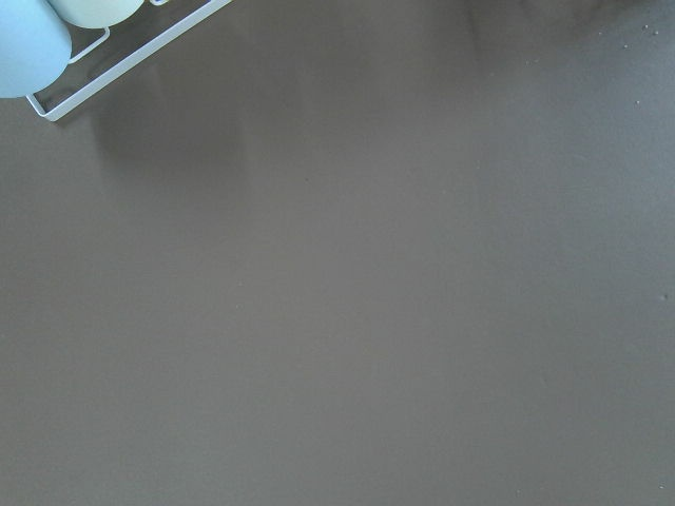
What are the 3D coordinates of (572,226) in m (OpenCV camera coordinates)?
(0.199, -0.025, 0.414)

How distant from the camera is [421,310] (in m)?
0.411

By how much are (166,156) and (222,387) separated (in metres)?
0.202

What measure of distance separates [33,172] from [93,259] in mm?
91

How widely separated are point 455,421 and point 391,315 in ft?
0.338

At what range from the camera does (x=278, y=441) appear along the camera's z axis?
1.346 feet

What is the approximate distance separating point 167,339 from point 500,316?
281 millimetres

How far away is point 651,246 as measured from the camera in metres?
0.415

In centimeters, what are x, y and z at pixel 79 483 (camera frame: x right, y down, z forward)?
(-21.6, 19.2, 40.9)

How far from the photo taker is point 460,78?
0.419 metres

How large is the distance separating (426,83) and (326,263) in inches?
6.92

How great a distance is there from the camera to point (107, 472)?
40.9 cm

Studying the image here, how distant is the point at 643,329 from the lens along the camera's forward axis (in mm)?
413

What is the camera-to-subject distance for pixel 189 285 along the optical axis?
1.359 ft

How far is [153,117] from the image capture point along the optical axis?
16.47 inches

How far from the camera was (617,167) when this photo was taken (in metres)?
0.417

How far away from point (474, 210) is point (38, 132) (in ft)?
1.237

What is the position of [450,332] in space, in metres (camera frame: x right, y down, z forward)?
(0.095, 0.065, 0.411)
